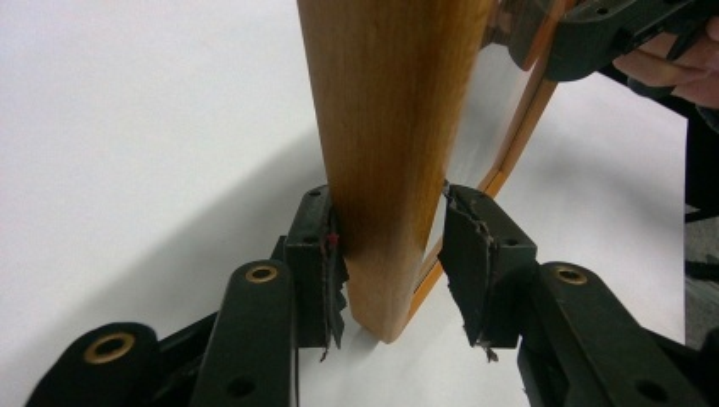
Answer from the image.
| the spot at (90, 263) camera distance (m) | 0.165 |
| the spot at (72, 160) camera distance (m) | 0.194 |
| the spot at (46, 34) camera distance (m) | 0.249 |
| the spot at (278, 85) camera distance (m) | 0.269 |
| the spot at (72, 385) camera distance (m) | 0.050 |
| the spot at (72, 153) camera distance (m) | 0.197 |
